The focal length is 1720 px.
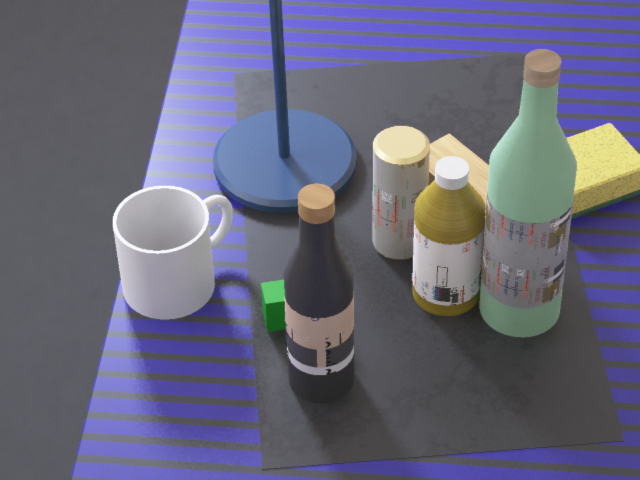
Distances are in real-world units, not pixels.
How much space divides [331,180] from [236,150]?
10.8 centimetres

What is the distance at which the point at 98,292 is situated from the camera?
2566 mm

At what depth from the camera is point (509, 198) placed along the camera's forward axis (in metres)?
1.48

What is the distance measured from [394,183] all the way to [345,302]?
173 mm

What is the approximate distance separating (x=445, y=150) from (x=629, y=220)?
201 mm

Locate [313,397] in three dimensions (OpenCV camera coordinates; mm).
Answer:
(-6, 142, 1543)

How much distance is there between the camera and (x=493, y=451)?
1507 mm

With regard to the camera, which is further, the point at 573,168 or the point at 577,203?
the point at 577,203

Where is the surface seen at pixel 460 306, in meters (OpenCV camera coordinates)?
(0.132, 0.063, 1.613)

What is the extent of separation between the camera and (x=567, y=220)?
4.966ft

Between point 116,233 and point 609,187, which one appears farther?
point 609,187

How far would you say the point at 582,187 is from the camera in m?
1.68

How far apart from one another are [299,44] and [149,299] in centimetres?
43.0

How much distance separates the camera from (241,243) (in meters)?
1.69

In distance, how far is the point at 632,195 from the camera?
1.73 m

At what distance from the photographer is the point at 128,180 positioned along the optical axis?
2.74 meters

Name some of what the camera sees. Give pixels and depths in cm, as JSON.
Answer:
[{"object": "can", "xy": [398, 188], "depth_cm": 159.9}, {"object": "bottle", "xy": [448, 241], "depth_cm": 154.8}]

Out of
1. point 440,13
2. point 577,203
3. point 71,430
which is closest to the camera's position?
point 577,203
